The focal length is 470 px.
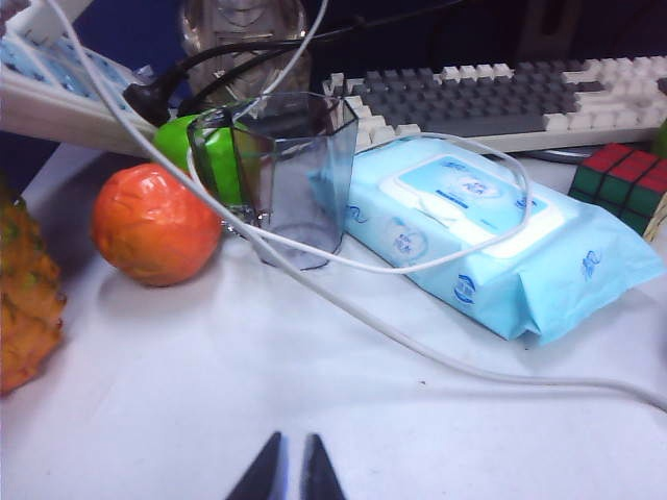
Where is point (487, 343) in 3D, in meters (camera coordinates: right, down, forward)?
(0.085, 0.054, 0.279)

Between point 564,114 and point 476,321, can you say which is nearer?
point 476,321

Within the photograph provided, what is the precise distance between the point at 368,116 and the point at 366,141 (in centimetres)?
4.4

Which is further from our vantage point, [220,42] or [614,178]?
[220,42]

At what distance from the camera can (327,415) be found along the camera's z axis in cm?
24.2

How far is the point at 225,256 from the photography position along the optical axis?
34.9 cm

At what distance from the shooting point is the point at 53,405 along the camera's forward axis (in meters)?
0.25

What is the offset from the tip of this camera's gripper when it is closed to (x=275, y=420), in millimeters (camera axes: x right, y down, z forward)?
(-25, 48, 145)

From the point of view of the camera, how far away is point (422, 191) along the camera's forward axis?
1.093ft

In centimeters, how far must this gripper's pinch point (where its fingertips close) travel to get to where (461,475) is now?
15.0

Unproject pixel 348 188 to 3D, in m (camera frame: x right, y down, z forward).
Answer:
(0.004, -0.044, 0.325)

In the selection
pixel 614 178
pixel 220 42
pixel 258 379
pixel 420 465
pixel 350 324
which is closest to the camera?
pixel 420 465

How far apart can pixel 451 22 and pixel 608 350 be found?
401mm

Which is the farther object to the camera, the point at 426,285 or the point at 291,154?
the point at 426,285

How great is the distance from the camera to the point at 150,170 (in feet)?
0.96

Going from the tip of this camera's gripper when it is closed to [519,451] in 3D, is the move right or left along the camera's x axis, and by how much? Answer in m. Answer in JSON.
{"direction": "right", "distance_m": 0.093}

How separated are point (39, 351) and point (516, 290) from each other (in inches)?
10.34

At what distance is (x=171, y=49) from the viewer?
544 millimetres

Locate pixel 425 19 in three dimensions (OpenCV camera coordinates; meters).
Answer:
(0.091, -0.252, 0.517)

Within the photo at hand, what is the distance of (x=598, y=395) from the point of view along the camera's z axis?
9.82 inches

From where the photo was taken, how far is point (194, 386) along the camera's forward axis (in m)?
0.26

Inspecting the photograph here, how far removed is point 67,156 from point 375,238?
1.136ft

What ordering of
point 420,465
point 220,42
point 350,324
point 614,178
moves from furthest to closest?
1. point 220,42
2. point 614,178
3. point 350,324
4. point 420,465

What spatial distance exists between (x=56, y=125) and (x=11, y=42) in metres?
0.05

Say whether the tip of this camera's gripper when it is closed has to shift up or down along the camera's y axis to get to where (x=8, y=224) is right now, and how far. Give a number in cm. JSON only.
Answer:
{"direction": "up", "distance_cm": 5.1}

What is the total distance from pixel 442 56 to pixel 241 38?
9.68 inches

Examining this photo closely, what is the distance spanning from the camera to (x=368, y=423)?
23.8 cm
